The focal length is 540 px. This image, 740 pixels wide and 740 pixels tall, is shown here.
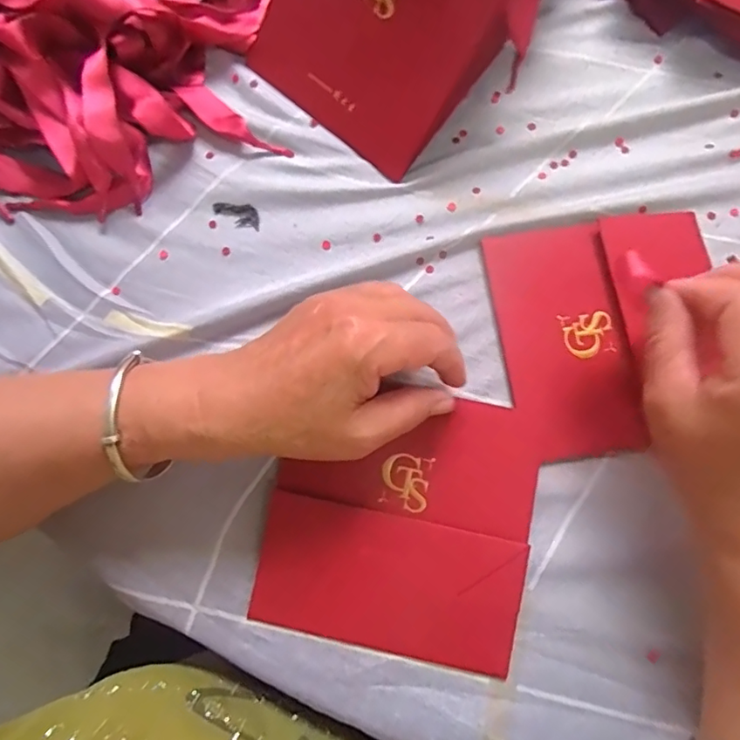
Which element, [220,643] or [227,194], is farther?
[227,194]

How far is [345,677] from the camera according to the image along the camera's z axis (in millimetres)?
280

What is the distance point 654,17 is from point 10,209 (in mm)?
455

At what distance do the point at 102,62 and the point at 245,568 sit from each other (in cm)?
30.7

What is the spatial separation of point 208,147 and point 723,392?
0.326m

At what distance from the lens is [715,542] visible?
232mm

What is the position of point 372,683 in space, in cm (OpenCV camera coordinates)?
(0.1, 16.3, 28.0)

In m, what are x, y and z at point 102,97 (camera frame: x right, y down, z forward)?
(-0.158, -0.161, 0.319)

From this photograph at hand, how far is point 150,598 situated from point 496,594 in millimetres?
185

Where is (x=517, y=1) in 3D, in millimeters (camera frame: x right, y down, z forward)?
(82, -205, 299)

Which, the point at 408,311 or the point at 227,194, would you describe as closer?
the point at 408,311

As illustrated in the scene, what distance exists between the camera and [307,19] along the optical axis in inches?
13.54

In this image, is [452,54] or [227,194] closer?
[452,54]

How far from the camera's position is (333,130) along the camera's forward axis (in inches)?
14.18

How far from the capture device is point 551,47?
37.9 cm

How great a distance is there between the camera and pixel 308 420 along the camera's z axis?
0.237 metres

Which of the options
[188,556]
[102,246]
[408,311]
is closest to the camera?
[408,311]

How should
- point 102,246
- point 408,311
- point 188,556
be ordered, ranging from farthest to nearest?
point 102,246 → point 188,556 → point 408,311

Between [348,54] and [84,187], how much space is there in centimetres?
18.6

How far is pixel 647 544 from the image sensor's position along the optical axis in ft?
0.960

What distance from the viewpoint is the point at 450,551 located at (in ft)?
0.941

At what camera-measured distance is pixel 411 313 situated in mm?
268

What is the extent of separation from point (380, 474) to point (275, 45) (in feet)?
0.957
